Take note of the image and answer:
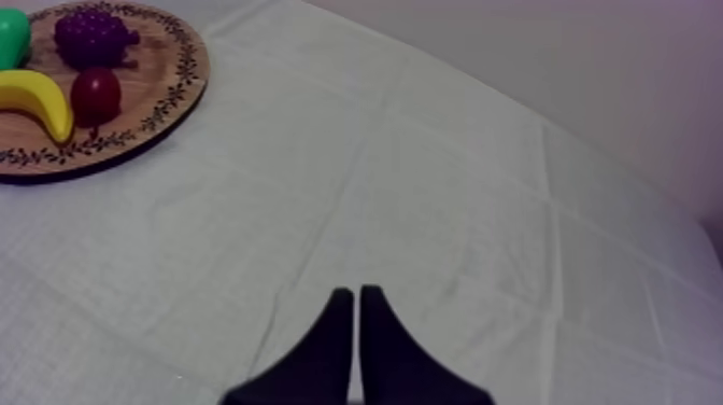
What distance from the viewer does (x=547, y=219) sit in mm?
421

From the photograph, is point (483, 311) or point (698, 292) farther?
point (698, 292)

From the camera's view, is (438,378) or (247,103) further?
(247,103)

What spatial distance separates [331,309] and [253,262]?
0.707ft

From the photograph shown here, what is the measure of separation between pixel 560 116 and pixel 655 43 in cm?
19.6

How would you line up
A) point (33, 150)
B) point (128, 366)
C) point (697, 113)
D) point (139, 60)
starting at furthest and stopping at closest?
point (697, 113) > point (139, 60) > point (33, 150) > point (128, 366)

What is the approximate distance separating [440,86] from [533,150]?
0.150 m

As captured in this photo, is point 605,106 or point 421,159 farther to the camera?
point 605,106

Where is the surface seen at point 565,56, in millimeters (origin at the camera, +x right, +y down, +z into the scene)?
(279, -215, 537)

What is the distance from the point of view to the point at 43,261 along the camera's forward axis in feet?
0.806

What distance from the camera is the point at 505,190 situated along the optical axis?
0.435 meters

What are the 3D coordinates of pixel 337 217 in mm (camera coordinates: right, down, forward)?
(-30, 11, 343)

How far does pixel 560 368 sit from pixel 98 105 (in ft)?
1.528

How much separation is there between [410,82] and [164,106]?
12.08 inches

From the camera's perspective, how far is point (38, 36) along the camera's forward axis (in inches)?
16.24

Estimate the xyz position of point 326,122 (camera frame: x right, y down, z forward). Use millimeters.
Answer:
(-49, -85, 427)

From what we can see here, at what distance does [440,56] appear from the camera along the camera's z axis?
1.964ft

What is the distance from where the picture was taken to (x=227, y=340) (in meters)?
0.247

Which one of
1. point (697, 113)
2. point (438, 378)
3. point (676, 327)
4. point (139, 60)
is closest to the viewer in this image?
point (438, 378)

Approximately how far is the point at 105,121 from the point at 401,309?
32.6 cm

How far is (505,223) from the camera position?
394 mm

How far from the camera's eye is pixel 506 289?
1.097 feet

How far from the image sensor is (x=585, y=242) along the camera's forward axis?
414mm
